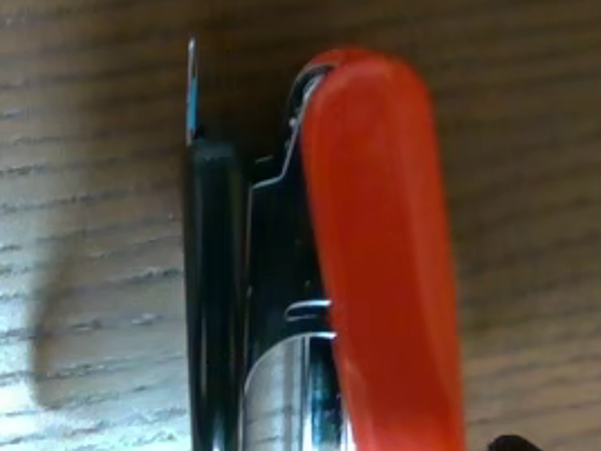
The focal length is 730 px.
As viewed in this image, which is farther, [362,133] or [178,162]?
[178,162]

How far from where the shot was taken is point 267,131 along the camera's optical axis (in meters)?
0.103

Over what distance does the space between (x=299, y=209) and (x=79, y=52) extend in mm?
39

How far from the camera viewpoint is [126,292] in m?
0.108

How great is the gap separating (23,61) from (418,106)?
0.054 metres

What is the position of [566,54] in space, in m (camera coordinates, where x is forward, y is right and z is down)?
(0.106, 0.037, -0.024)

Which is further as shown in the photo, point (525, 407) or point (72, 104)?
point (525, 407)

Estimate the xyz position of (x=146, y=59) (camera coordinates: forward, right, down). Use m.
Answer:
(0.099, -0.021, -0.023)

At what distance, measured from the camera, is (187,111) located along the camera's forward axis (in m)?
0.101

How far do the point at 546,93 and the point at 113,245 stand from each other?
66mm

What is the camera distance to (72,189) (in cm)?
10.3

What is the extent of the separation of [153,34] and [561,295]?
7.2cm

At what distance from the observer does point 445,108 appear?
0.106 meters

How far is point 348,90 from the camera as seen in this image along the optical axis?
0.080 meters

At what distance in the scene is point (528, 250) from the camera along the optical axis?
0.113 m

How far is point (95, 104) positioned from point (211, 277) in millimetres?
30

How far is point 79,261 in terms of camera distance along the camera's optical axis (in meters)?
0.105

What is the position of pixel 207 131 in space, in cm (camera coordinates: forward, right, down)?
(10.2, -1.3, -1.3)

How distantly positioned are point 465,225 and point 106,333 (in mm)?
56

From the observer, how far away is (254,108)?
0.102 metres
